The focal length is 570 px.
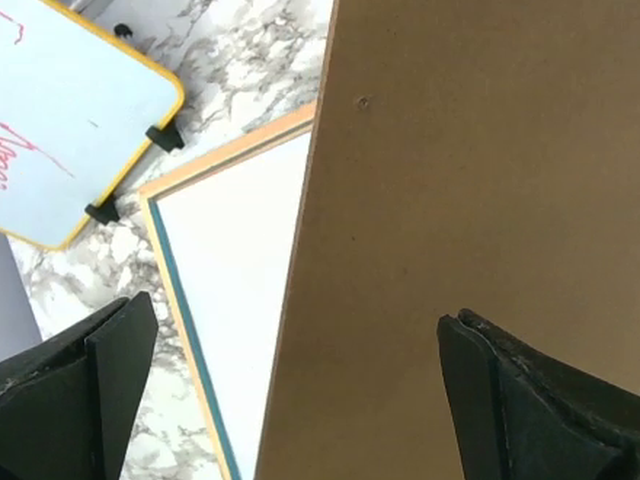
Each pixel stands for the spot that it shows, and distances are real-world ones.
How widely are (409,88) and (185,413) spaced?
0.606 metres

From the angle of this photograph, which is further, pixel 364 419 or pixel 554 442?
pixel 364 419

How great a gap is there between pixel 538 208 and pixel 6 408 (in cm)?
18.6

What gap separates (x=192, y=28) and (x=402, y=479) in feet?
1.602

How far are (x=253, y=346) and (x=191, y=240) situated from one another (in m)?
0.136

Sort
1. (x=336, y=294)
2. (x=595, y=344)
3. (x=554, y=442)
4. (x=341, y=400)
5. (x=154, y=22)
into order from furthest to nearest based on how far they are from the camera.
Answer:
(x=154, y=22), (x=595, y=344), (x=341, y=400), (x=336, y=294), (x=554, y=442)

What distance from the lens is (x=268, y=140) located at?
53.7 cm

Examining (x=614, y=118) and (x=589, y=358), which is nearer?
(x=614, y=118)

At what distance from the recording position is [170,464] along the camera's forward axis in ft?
2.349

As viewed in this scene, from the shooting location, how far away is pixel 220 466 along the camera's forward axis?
65.2cm

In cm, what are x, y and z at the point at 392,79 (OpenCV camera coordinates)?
(2.0, -4.5, 16.1)

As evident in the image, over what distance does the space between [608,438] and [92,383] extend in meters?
0.098

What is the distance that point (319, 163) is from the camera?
16.3cm

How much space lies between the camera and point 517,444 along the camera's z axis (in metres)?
0.096

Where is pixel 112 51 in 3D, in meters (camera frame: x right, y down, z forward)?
(-0.186, -0.169, 0.511)

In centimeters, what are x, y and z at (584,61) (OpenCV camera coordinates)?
(9.0, -6.1, 19.5)

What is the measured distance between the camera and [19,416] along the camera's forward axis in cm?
8.9

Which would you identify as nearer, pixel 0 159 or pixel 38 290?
pixel 0 159

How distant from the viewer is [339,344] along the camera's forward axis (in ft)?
0.643

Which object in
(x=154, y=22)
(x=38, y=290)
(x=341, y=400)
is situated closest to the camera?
(x=341, y=400)

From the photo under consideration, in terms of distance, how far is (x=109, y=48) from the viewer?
1.668 ft

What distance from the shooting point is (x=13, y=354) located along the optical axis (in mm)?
856

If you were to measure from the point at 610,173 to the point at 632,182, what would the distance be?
16mm
